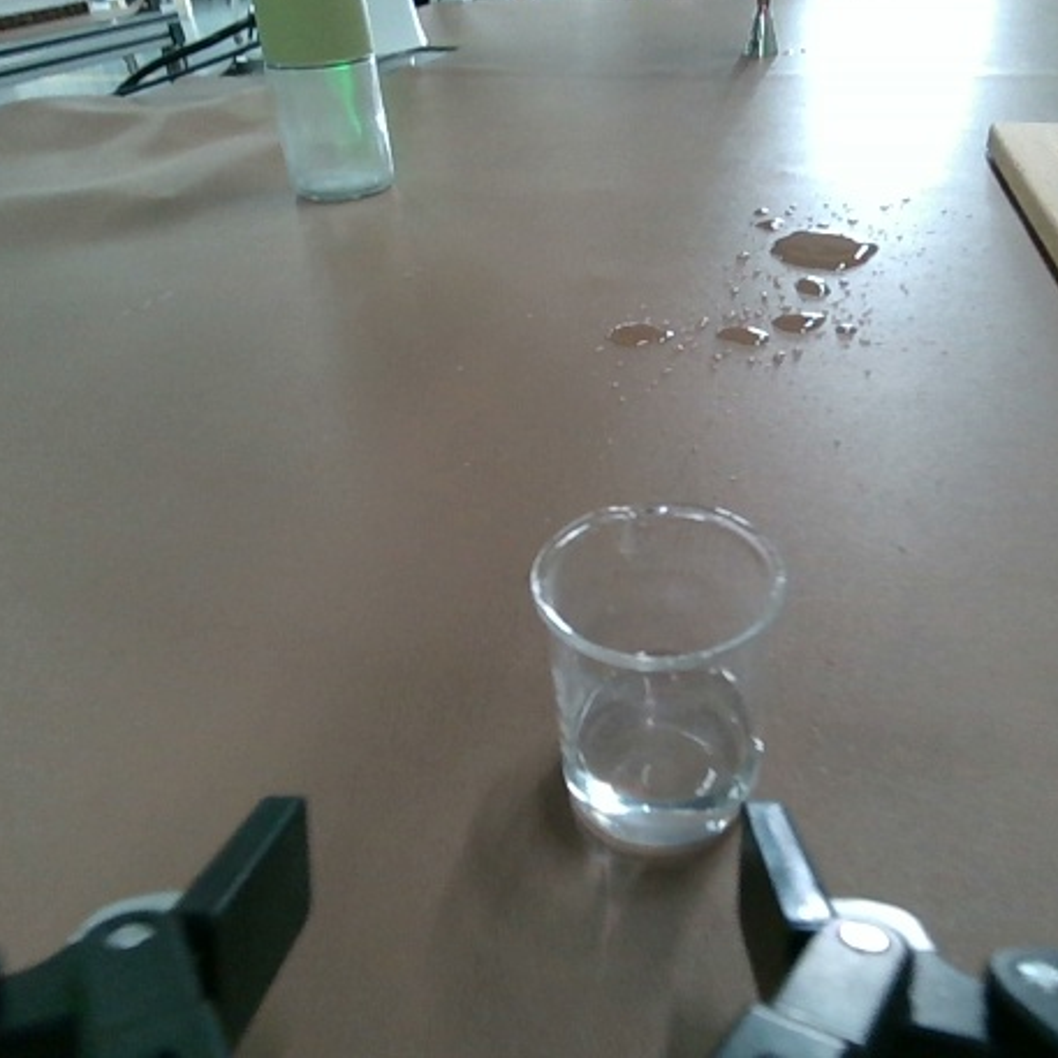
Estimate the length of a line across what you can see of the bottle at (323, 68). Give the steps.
Actual size ≈ 6.8 cm
Endpoints: (270, 79), (374, 58)
Size in the image = √((374 - 270)² + (79 - 58)²) = 106 px
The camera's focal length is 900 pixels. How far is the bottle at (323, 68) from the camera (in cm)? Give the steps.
Distance = focal length · actual size / size in the image = 900 · 6.8 / 106 = 57.7 cm
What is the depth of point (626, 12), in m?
1.387
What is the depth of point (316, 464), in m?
0.324
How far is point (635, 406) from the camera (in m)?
0.350
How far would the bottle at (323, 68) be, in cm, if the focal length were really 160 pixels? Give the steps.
Distance = focal length · actual size / size in the image = 160 · 6.8 / 106 = 10.3 cm
